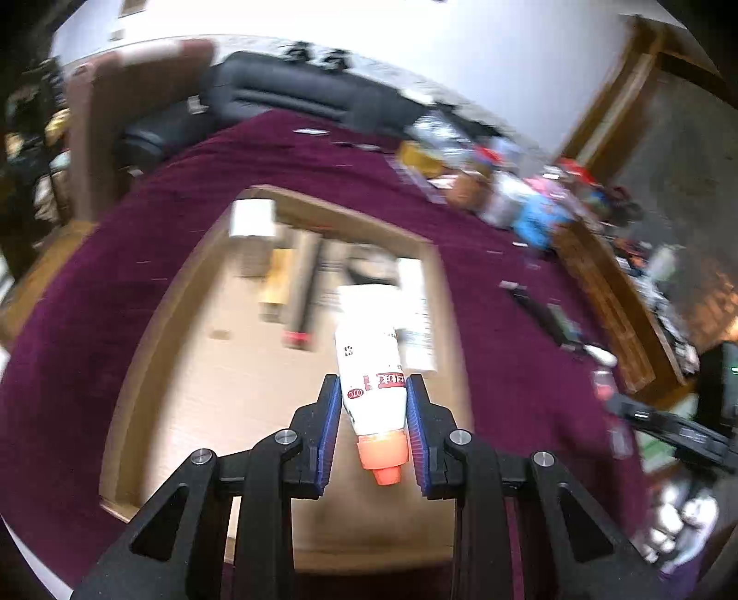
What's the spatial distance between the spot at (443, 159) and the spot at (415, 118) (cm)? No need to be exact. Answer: 89 centimetres
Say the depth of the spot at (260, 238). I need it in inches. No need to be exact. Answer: 8 inches
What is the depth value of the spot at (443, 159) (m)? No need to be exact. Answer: 0.55 metres
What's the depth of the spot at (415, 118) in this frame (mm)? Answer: 1173 millimetres
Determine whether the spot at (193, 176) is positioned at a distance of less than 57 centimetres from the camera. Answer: yes
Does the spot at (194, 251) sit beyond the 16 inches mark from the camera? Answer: no
